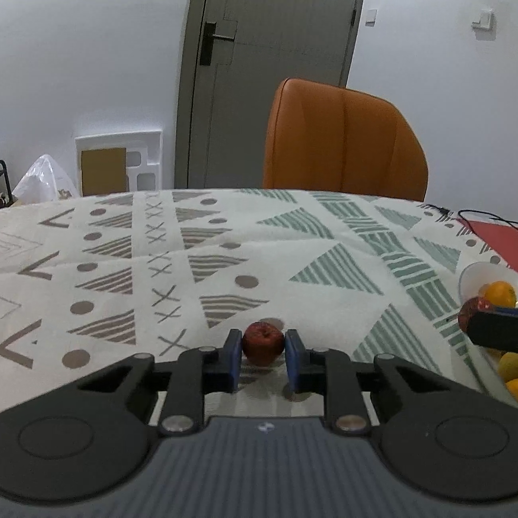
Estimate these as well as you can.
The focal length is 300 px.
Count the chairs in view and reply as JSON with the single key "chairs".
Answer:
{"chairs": 1}
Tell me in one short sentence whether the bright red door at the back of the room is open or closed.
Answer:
The door is grey rather than red, and it is closed.
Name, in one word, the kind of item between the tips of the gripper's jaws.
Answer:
fruit
Measure the width of the wrinkled dark-red fruit at pixel (x=263, y=342) from the image. (in millimeters) Roughly is fine.
Answer:
~21 mm.
